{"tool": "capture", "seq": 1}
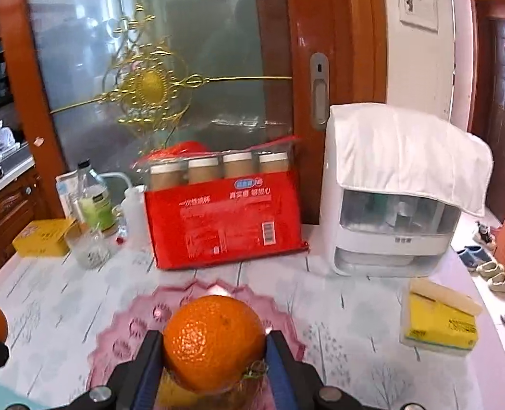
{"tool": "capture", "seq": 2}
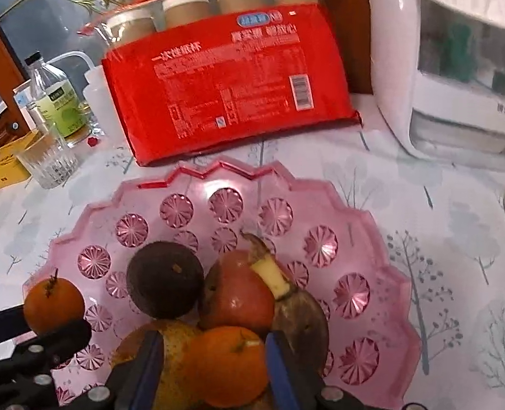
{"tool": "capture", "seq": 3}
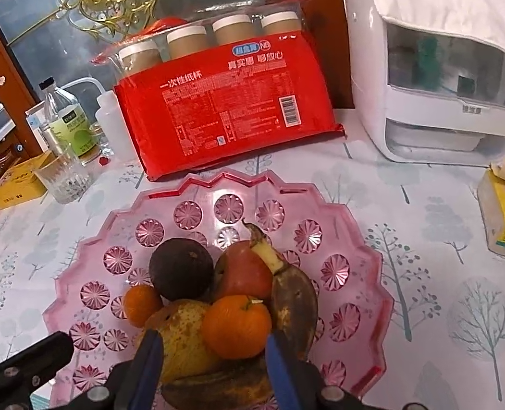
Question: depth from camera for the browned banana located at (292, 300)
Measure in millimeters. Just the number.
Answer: 187

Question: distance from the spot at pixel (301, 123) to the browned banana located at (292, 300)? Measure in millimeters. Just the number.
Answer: 274

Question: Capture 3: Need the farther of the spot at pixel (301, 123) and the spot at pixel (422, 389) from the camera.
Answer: spot at pixel (301, 123)

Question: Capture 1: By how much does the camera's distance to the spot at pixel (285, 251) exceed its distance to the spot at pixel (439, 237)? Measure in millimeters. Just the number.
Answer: 145

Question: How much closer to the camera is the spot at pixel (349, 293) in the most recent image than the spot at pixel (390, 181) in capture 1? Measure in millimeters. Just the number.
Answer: 191

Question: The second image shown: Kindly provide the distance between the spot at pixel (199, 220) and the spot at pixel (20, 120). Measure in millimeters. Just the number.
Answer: 608

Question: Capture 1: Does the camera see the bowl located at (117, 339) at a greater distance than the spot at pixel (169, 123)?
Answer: No

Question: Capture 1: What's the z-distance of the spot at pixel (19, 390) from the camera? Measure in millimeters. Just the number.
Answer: 284

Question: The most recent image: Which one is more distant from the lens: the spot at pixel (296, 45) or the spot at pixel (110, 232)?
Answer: spot at pixel (296, 45)

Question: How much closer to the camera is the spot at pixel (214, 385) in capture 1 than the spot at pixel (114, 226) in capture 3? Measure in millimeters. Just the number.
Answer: 180

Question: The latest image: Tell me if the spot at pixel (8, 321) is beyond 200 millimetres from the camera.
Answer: Yes

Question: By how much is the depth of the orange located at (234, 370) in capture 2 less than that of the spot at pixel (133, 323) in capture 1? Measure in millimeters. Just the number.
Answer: 250

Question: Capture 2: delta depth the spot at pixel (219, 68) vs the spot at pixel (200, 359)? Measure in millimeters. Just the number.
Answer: 171

